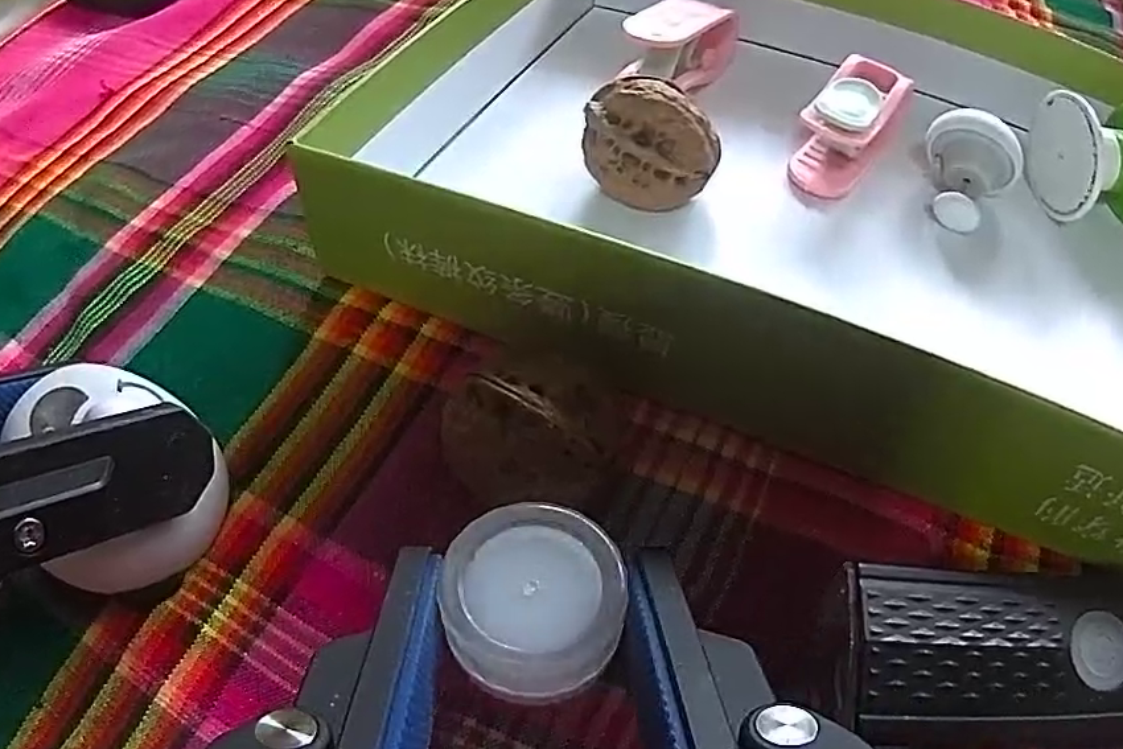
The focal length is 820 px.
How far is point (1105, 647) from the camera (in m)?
0.093
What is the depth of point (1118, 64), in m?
0.174
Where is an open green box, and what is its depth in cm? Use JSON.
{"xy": [661, 330], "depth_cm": 13.5}
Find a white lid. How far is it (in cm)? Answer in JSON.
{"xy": [531, 618], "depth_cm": 11.0}
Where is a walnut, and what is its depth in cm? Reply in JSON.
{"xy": [650, 143], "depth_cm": 17.0}
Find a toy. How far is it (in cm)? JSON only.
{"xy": [152, 559], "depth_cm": 12.6}
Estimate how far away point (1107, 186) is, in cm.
16.5
